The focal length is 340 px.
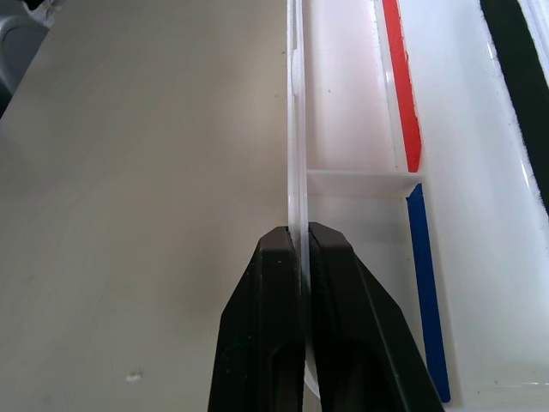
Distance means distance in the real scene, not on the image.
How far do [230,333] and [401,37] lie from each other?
5.51 inches

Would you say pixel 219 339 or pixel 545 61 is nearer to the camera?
pixel 219 339

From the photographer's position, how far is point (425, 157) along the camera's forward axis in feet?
0.393

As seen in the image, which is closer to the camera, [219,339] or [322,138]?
[219,339]

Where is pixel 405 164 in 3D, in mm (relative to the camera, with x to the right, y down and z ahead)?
(49, -15, 122)

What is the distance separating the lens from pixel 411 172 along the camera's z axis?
0.390 feet

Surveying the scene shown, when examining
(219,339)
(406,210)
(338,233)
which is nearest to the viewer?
(219,339)

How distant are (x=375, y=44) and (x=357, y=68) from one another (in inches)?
0.56

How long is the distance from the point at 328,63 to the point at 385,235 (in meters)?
0.081

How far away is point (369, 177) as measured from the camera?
0.118 meters

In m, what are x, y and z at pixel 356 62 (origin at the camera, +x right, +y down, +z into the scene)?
(0.038, -0.063, 0.148)

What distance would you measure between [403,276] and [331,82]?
0.086 m

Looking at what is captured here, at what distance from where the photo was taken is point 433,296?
100mm

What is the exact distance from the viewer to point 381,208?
11.8 centimetres

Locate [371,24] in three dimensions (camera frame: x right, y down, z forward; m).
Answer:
(0.046, -0.082, 0.151)

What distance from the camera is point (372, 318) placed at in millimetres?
62

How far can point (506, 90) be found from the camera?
106 millimetres

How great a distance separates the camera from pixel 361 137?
5.24 inches

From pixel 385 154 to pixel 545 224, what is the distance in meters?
0.054

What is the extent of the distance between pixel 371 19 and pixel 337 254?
12.7 centimetres

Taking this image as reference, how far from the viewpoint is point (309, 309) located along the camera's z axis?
77 millimetres

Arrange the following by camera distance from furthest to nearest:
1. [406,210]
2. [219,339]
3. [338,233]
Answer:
1. [406,210]
2. [338,233]
3. [219,339]

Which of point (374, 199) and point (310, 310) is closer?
point (310, 310)
